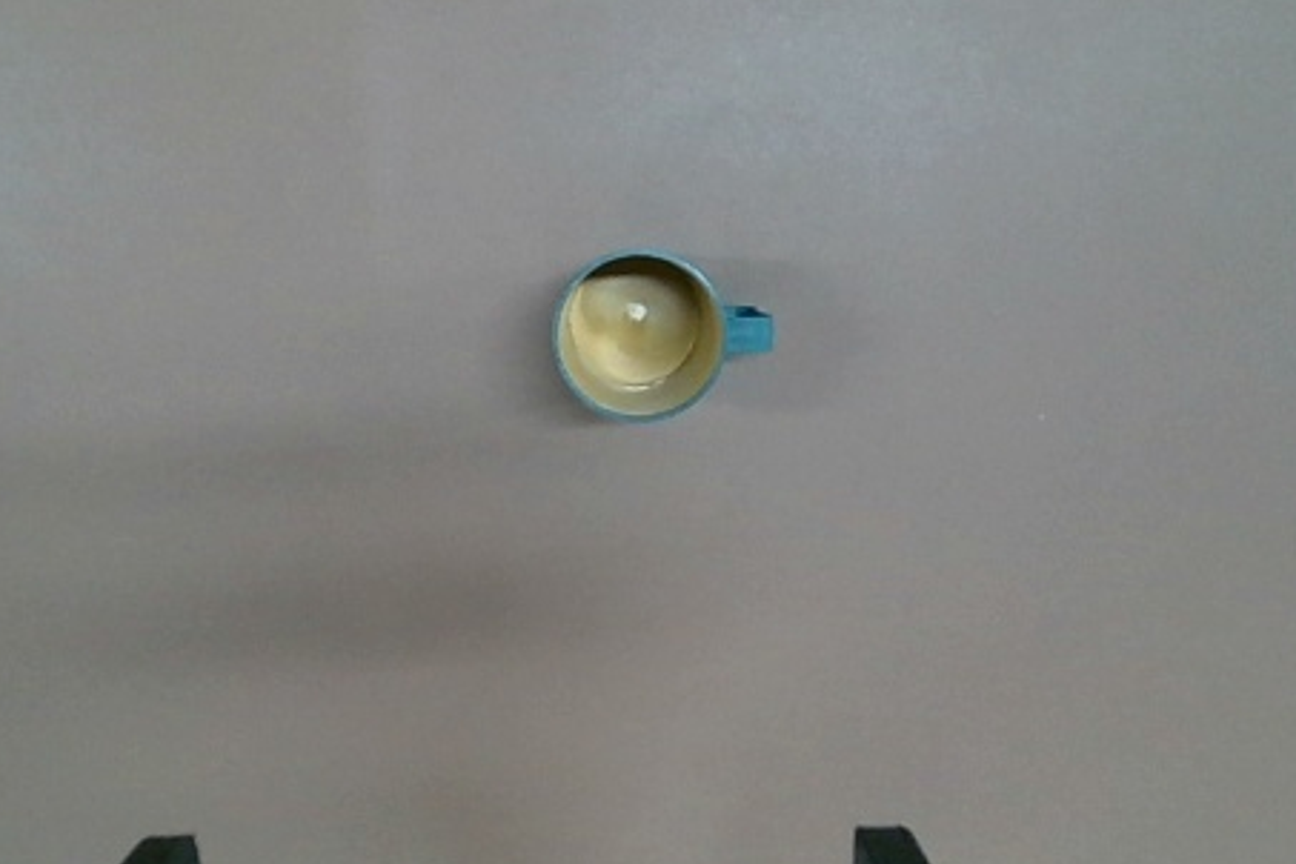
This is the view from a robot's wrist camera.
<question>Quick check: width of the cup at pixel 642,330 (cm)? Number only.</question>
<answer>9.1</answer>
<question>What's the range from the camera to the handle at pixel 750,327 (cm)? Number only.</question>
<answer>58.7</answer>
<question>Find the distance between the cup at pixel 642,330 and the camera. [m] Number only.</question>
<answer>0.614</answer>
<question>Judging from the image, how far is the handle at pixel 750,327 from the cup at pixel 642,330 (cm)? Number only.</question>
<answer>6.3</answer>
